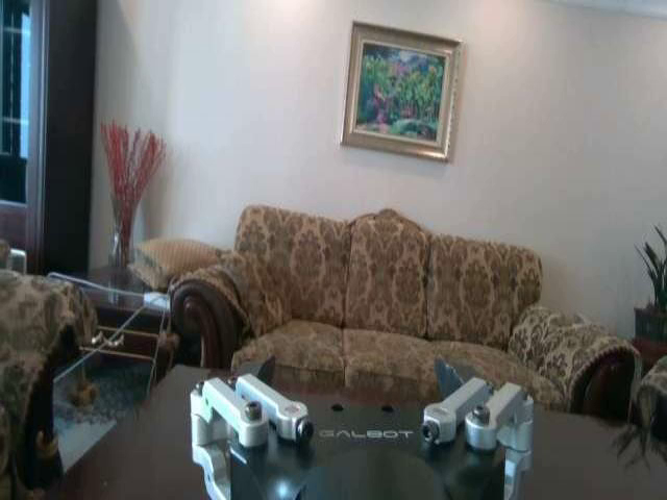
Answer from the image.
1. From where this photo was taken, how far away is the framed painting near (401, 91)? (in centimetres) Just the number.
238.3
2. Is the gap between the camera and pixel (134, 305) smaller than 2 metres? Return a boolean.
True
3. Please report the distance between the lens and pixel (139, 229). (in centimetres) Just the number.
240.7
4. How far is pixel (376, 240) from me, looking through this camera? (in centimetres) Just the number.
217.2
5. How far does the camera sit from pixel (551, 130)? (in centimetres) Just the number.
241.5
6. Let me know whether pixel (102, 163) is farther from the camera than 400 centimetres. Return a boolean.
False
